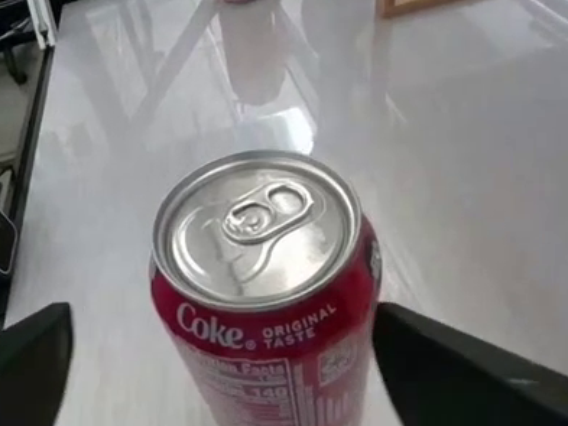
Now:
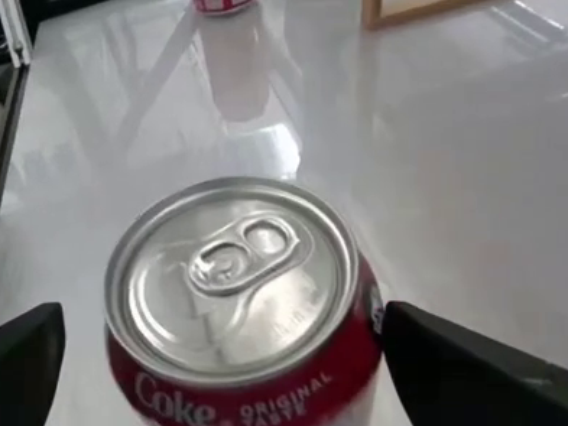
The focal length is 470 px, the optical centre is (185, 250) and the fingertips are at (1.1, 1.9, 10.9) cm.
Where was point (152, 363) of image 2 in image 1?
[194, 294]
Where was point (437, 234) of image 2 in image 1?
[442, 209]
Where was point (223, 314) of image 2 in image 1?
[250, 257]
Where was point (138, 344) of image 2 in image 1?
[180, 280]
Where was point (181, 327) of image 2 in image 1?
[215, 267]
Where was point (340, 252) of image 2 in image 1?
[346, 212]
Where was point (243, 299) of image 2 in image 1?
[267, 247]
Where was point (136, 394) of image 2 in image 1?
[177, 321]
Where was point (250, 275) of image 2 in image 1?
[272, 228]
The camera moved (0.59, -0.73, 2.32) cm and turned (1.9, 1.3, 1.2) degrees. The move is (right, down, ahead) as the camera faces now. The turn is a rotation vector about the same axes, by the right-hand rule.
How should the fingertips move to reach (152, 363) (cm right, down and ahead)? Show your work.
In image 1: (194, 294)
Lens distortion: small
With the camera's turn undone = (194, 294) rotated by (-1.9, -1.3, -1.2) degrees = (184, 310)
Disparity in y = 310 - 363 = -53 px
Pixels from centre = 310 - 250 = 60 px
Depth = (focal length × move down - pixels from centre × move ahead) / disparity = (470 × (-0.73) - 60 × 2.32) / (-53) = (-343.1 - 139.2) / (-53) = -482.3 / (-53) = 9.1 cm
Right of the camera = (x - centre x) × depth / focal length = (152 - 185) × 9.1 / 470 = -0.6 cm
Down from the camera = (y - centre y) × depth / focal length = (363 - 250) × 9.1 / 470 = 2.2 cm
From the fingertips = (right, down, depth) - fingertips = (-0.6, 2.2, 9.1) - (1.1, 1.9, 10.9) = (-1.7, 0.3, -1.8) cm
Would closing now pinch that exact spot? yes
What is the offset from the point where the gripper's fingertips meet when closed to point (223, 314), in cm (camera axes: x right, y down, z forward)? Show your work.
In image 1: (250, 257)
Lens distortion: small
With the camera's turn undone = (250, 257) rotated by (-1.9, -1.3, -1.2) degrees = (240, 271)
Disparity in y = 271 - 314 = -43 px
Pixels from centre = 271 - 250 = 21 px
Depth = (focal length × move down - pixels from centre × move ahead) / disparity = (470 × (-0.73) - 21 × 2.32) / (-43) = (-343.1 - 48.72) / (-43) = -391.82 / (-43) = 9.1 cm
Right of the camera = (x - centre x) × depth / focal length = (223 - 185) × 9.1 / 470 = 0.7 cm
Down from the camera = (y - centre y) × depth / focal length = (314 - 250) × 9.1 / 470 = 1.2 cm
From the fingertips = (right, down, depth) - fingertips = (0.7, 1.2, 9.1) - (1.1, 1.9, 10.9) = (-0.4, -0.7, -1.8) cm
Would closing now pinch that exact spot? maybe
